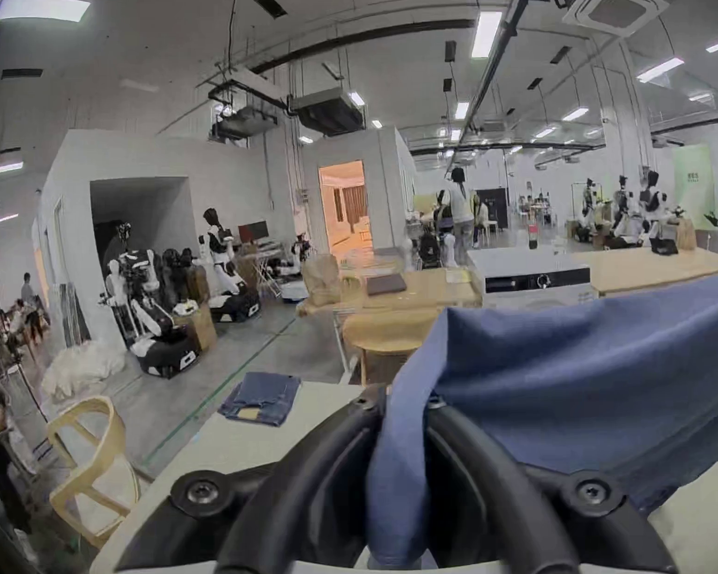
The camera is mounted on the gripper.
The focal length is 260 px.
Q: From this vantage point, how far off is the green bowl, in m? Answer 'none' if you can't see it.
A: none
